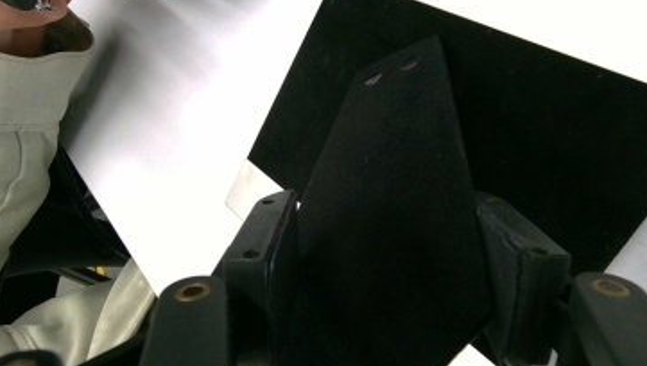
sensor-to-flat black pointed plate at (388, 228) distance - 94 millimeters
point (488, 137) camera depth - 137 millimeters
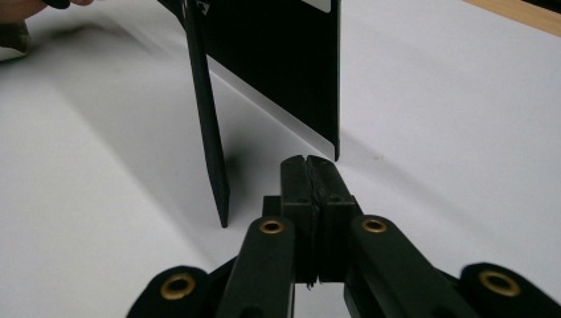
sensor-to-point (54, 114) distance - 241 millimeters
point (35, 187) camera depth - 204 millimeters
